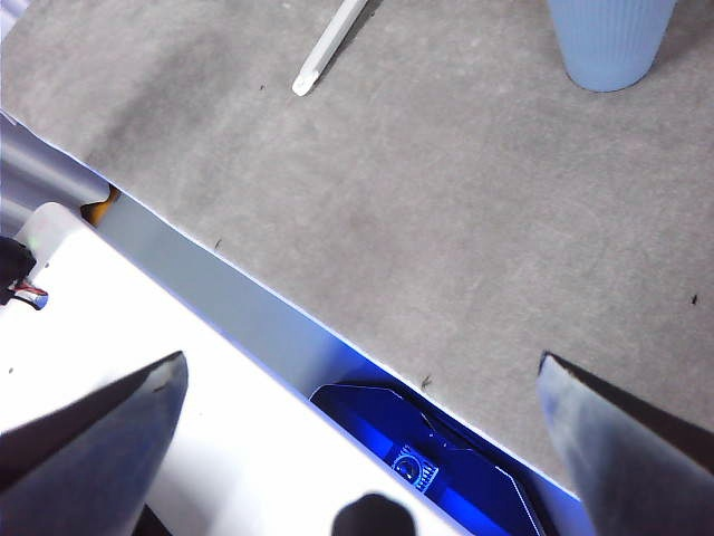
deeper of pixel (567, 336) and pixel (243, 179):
pixel (243, 179)
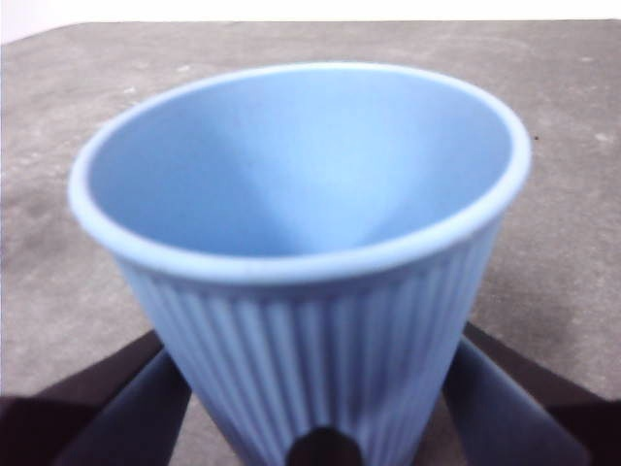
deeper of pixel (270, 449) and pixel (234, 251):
pixel (234, 251)
